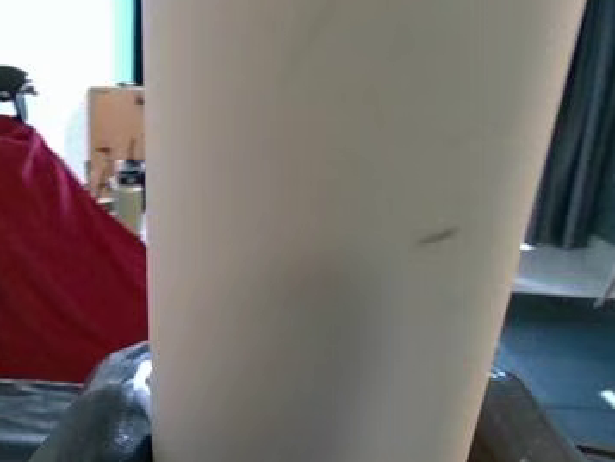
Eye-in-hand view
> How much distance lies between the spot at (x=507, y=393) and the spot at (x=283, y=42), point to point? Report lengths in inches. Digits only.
1.8
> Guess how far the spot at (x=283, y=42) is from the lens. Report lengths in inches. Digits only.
2.2
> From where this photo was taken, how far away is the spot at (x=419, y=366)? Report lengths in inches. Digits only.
2.4
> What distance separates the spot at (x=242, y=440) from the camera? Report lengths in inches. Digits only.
2.4
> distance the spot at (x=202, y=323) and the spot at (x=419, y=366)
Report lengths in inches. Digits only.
0.7
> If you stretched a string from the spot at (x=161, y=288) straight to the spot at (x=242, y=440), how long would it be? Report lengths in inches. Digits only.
0.6
